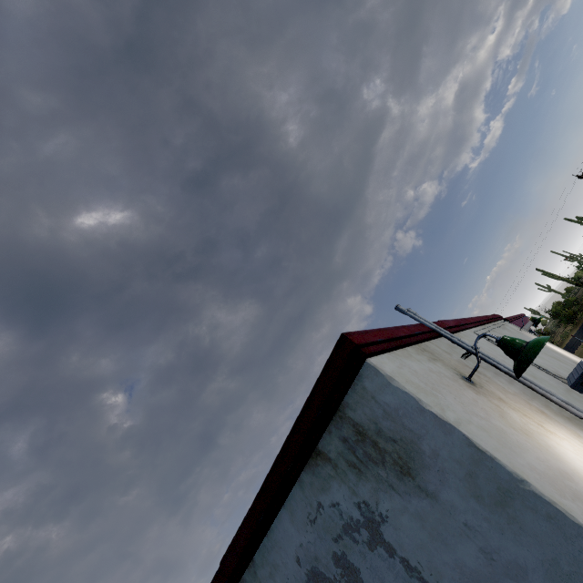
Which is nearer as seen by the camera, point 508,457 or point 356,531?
point 508,457

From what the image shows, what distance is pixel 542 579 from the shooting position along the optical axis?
1633 mm

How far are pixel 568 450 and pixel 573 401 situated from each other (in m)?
2.15

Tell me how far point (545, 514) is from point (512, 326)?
10.0 metres

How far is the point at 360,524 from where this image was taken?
7.70 ft

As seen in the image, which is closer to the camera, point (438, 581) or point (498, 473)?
point (498, 473)

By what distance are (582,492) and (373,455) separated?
1.28 metres

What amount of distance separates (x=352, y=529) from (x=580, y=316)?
44.8m

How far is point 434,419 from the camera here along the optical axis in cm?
203

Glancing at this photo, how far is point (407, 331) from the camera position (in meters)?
3.36

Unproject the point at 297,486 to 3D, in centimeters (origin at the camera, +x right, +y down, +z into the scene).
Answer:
(6, 186, 278)

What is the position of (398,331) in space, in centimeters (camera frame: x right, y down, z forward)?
(118, 44, 320)

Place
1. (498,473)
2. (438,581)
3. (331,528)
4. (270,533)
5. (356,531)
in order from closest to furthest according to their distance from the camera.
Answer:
(498,473)
(438,581)
(356,531)
(331,528)
(270,533)

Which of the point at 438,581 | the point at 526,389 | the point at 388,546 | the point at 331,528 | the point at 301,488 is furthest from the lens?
the point at 526,389

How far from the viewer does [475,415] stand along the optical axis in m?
2.23

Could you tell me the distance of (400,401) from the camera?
2.19 m

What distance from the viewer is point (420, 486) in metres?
2.07

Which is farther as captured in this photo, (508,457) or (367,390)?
(367,390)

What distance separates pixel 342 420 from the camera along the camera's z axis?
249cm

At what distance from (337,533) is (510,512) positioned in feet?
4.56

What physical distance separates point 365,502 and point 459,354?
222cm

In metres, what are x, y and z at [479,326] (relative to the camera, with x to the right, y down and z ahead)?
(4.28, 0.80, 6.64)

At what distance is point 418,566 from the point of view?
2.05 m
